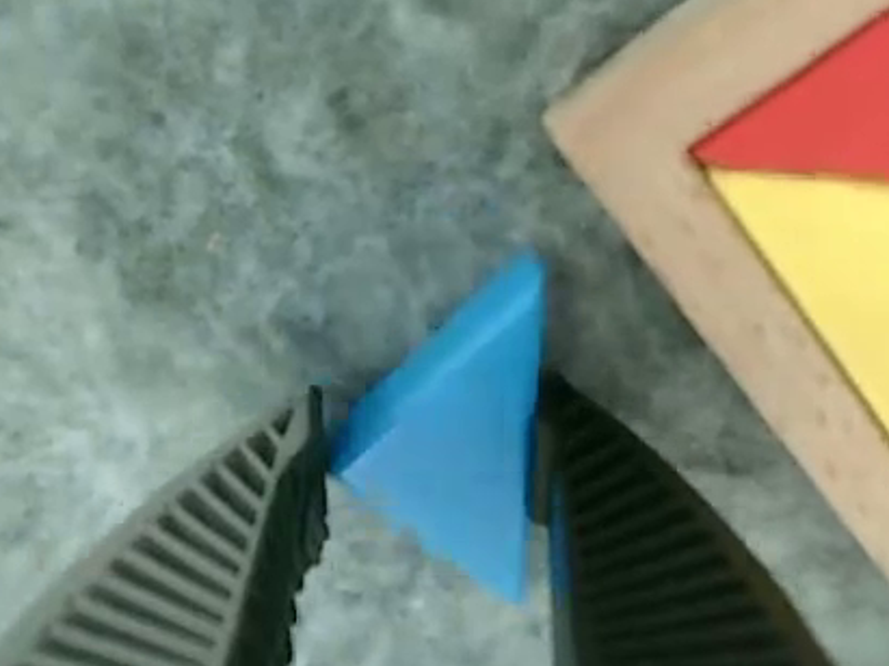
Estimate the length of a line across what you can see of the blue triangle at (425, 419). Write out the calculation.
Physical span ≈ 2.1 cm
Endpoints: (350, 414), (531, 427)
Apparent span = √((531 - 350)² + (427 - 414)²) = 181 px
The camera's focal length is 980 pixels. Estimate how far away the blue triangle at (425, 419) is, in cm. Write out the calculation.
Depth = focal length × physical span / apparent span = 980 × 2.1 / 181 = 11.4 cm
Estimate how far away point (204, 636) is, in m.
0.085
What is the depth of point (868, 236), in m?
0.098
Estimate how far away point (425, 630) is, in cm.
13.0
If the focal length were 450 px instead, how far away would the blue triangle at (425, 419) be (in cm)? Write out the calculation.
Depth = focal length × physical span / apparent span = 450 × 2.1 / 181 = 5.2 cm
